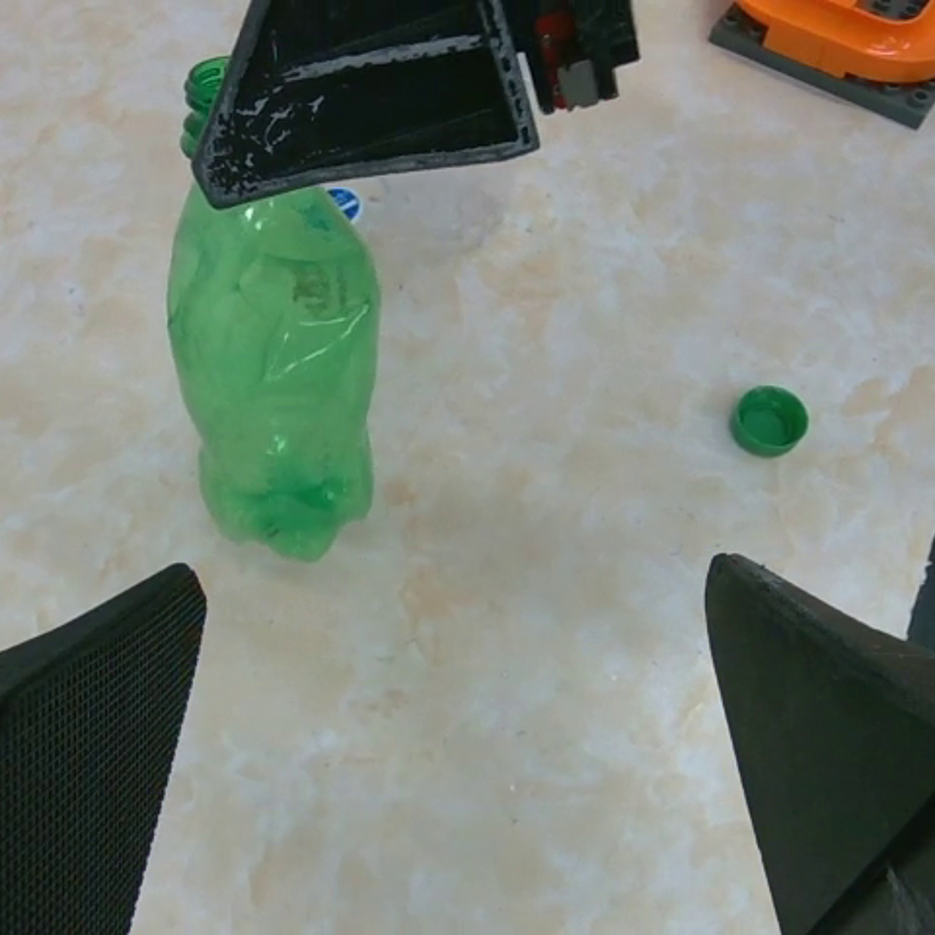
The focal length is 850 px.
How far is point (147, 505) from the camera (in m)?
0.363
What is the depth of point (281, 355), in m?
0.238
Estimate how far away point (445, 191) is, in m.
0.440
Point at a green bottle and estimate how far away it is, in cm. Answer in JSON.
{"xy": [273, 287], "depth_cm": 23.0}
